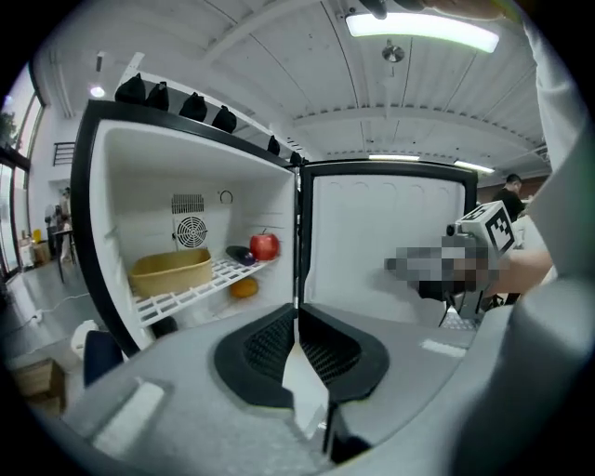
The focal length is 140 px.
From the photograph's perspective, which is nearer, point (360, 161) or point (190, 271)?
point (190, 271)

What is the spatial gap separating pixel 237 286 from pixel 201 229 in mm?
230

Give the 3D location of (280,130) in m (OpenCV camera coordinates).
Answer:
(-0.337, -2.064, 2.351)

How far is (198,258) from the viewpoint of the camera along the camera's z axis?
1.019 feet

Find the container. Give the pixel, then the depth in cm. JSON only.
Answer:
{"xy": [172, 271], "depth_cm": 19.4}

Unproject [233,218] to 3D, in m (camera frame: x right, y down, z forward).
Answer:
(-0.215, -0.058, 0.448)

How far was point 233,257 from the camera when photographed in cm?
35.3

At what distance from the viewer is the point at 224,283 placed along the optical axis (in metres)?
0.25

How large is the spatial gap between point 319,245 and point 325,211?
0.09 metres

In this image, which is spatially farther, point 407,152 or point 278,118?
point 407,152

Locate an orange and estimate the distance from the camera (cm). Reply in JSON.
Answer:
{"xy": [244, 288], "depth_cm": 45.5}

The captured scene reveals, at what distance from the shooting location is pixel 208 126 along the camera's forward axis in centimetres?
14.0

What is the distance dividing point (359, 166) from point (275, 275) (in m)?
0.39

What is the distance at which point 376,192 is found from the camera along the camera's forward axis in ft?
0.91

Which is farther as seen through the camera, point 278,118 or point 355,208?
point 278,118

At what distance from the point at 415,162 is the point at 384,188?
3.40 inches

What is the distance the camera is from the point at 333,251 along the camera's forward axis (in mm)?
347

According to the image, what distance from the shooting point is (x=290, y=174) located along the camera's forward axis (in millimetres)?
351

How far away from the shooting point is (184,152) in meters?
0.15
